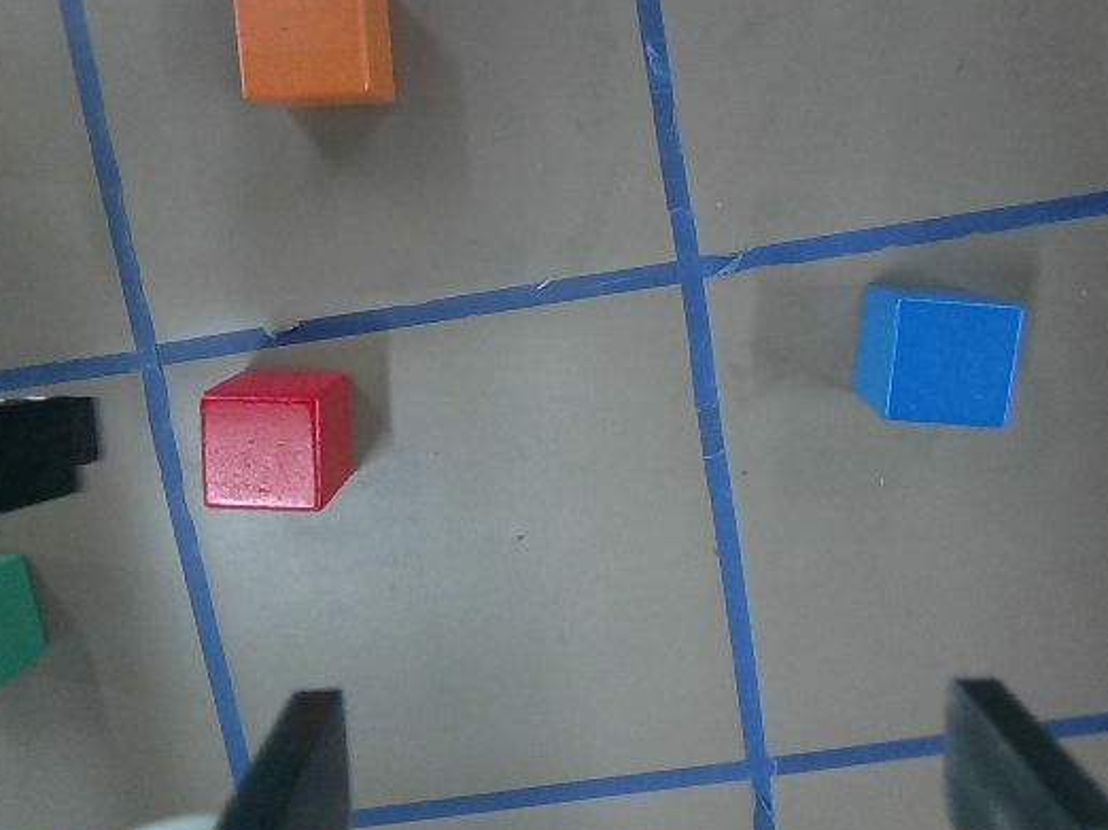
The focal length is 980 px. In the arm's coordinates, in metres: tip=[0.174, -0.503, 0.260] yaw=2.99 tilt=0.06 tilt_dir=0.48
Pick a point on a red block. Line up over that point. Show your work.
Red block: at (277, 425)
Going straight down, the gripper lands at: (624, 406)
Offset right in the image: about -0.134 m
Offset up in the image: about 0.004 m
Image right, in the arm's axes = (cos(yaw), sin(yaw)) = (cos(2.99), sin(2.99)) = (-0.989, 0.151)
Image up, in the arm's axes = (-sin(yaw), cos(yaw)) = (-0.151, -0.989)
Move = offset right * image right + offset up * image up = -0.134 * (-0.989, 0.151) + 0.004 * (-0.151, -0.989) = (0.132, -0.024) m
New position = tip + move = (0.174, -0.503) + (0.132, -0.024) = (0.306, -0.527) m
Length of the move = sqrt(0.132^2 + (-0.024)^2) = 0.134 m
Lined up before moving (within 0.02 m)? 0.134 >= 0.02, so no
